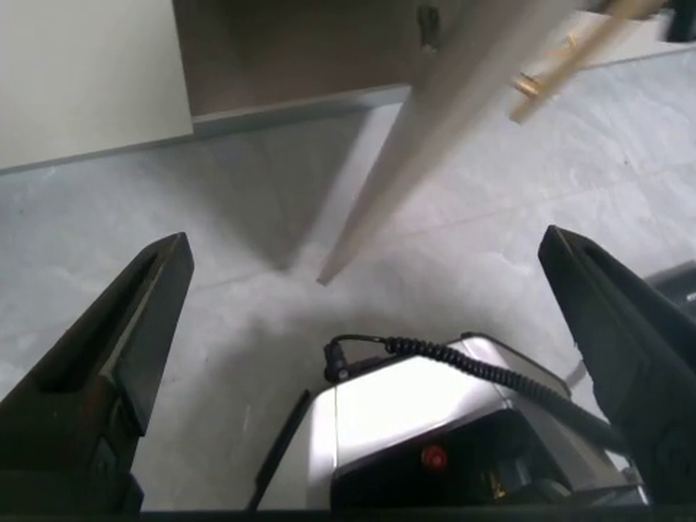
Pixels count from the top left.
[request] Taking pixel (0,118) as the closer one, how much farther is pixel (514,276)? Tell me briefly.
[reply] Close to 0.385 m.
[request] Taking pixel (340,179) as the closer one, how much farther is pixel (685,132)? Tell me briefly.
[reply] Close to 0.231 m.
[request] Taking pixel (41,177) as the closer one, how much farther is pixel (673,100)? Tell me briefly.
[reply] Close to 0.388 m.
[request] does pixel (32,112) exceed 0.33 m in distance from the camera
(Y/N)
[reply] Y
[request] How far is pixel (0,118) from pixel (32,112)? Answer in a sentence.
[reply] I get 0.036 m.
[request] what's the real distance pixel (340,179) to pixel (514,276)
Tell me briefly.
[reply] About 0.386 m.
